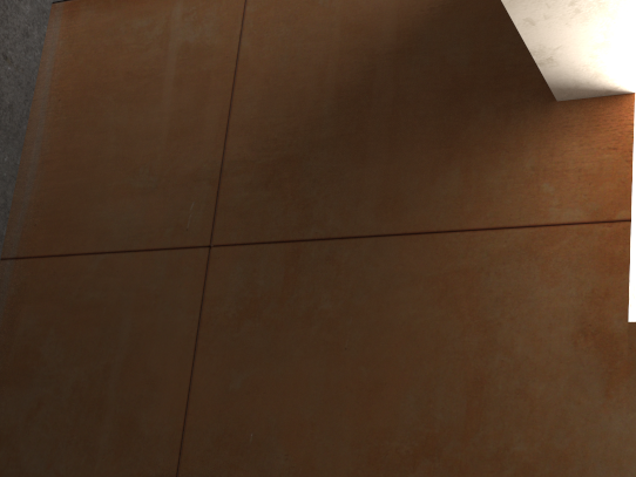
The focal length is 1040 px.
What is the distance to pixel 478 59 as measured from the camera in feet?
9.33

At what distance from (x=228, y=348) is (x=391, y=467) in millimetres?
609

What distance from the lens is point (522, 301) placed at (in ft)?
8.33

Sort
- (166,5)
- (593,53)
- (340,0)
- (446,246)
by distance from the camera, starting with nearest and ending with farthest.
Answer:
(593,53), (446,246), (340,0), (166,5)

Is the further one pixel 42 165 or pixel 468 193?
pixel 42 165

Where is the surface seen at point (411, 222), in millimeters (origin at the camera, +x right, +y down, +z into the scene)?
(248, -43, 2764)

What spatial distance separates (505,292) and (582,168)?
370mm

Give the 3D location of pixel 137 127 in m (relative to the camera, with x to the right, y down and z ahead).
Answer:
(-0.56, -0.34, 3.33)

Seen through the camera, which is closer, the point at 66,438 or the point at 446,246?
the point at 446,246

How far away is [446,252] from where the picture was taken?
8.80 ft

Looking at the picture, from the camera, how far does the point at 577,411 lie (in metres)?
2.38

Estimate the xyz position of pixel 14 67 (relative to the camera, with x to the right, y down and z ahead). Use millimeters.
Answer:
(-985, -555, 3532)

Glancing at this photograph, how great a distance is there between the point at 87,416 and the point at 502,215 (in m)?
1.33

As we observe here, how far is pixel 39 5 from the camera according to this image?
12.0ft

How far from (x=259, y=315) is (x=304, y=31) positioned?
88 centimetres

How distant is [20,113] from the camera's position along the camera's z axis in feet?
11.6

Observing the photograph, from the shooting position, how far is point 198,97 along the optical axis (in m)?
3.26

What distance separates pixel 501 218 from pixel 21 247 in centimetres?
159

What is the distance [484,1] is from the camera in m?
2.90

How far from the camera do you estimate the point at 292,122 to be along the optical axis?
3.06m

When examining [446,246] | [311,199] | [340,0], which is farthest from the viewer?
[340,0]

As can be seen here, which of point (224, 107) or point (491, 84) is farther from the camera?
point (224, 107)

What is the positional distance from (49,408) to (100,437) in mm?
218
